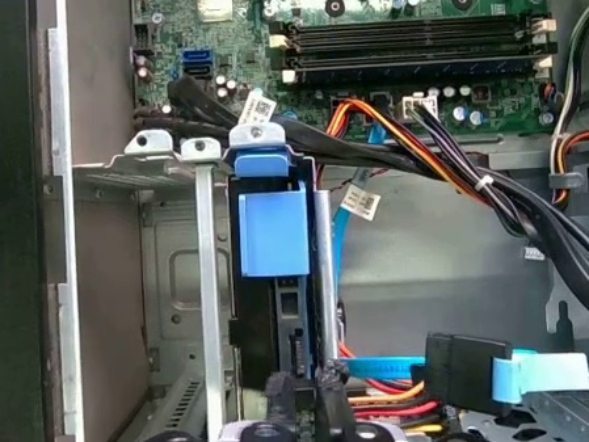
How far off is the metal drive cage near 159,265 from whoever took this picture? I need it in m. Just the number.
0.314
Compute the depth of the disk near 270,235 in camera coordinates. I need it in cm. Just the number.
16.1
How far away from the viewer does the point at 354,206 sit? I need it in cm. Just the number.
26.4
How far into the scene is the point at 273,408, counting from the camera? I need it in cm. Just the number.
13.5
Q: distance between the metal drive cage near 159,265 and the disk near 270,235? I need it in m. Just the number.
0.172
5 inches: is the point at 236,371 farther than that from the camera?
yes
